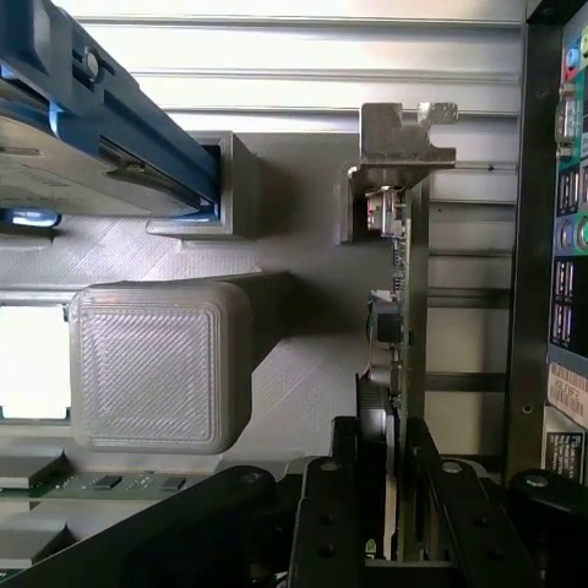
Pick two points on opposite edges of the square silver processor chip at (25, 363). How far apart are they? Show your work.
Real size: about 5.0 cm
Edges: (24, 305), (27, 419)
Size in pixels = sqrt((27 - 24)^2 + (419 - 305)^2) = 114 px
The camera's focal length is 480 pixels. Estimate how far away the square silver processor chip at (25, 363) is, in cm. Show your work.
Distance from the camera = focal length * real size / size in pixels = 480 * 5.0 / 114 = 21.1 cm
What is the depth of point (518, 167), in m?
0.202
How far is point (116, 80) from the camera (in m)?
0.102
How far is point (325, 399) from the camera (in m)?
0.223
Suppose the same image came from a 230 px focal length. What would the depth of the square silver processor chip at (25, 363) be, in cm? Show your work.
Distance from the camera = focal length * real size / size in pixels = 230 * 5.0 / 114 = 10.1 cm
